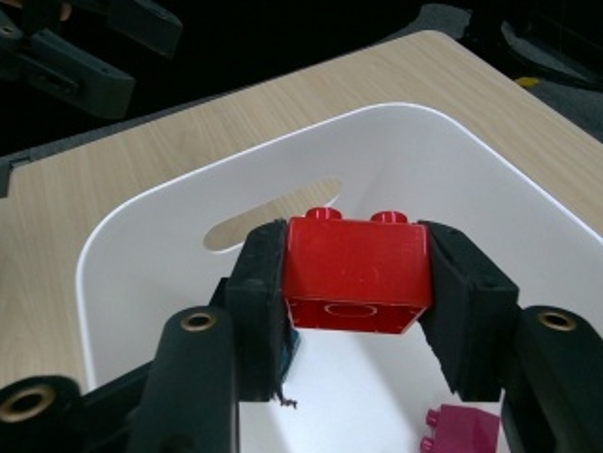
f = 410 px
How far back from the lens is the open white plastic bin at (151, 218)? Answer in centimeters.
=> roughly 18.6 cm
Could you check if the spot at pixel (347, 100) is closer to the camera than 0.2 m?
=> no
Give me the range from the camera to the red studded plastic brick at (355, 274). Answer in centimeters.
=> roughly 8.9 cm
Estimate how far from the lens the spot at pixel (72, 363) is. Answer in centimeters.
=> roughly 29.0 cm
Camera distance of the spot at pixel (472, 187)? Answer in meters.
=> roughly 0.200 m
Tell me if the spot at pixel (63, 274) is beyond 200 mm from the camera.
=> yes
